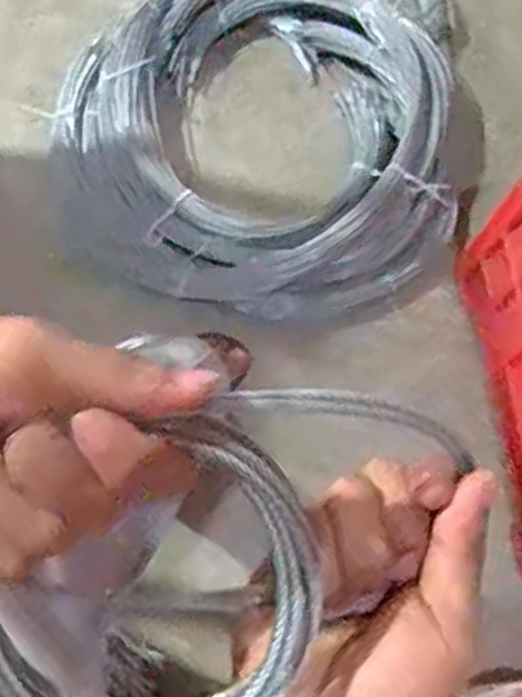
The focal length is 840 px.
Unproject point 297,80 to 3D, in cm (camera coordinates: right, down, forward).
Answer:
(5.4, -41.9, 134.5)

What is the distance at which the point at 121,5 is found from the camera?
1.49 m

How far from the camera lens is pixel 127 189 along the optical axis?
4.180 feet

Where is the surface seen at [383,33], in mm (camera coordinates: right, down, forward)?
(186, -481, 1329)

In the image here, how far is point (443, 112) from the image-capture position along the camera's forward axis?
1291 millimetres

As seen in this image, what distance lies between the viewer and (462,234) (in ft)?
4.39

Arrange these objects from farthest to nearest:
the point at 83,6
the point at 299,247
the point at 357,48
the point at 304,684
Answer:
1. the point at 83,6
2. the point at 357,48
3. the point at 299,247
4. the point at 304,684

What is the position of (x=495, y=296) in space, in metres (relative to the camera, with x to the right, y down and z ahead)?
(0.307, -0.068, 1.141)

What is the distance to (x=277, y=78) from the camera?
1.35m

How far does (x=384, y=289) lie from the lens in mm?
1246

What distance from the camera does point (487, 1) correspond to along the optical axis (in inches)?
69.23

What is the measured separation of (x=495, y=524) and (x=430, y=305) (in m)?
0.32

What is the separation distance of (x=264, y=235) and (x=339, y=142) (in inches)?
8.69

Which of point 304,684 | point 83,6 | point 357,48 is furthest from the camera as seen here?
point 83,6

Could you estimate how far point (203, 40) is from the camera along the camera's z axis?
52.89 inches

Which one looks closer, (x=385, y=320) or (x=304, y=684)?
(x=304, y=684)

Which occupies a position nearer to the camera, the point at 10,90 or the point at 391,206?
the point at 391,206

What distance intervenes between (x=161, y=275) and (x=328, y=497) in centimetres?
96.0

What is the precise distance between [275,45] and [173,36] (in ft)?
0.53

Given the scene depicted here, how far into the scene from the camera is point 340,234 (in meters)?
1.20

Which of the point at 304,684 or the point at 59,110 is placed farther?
the point at 59,110

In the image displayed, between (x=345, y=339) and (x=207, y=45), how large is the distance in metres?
0.52

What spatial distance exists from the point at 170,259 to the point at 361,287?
11.10 inches
